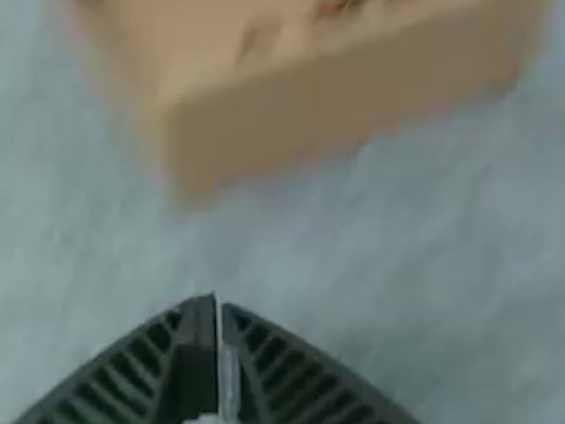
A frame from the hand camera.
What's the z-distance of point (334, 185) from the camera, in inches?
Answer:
12.8 in
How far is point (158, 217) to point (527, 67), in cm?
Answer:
20.2 cm
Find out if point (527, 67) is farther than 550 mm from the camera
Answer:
nope
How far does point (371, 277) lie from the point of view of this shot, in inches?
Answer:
11.5 in
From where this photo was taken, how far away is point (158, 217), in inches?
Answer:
12.3 in
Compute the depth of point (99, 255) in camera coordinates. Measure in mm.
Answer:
298 mm
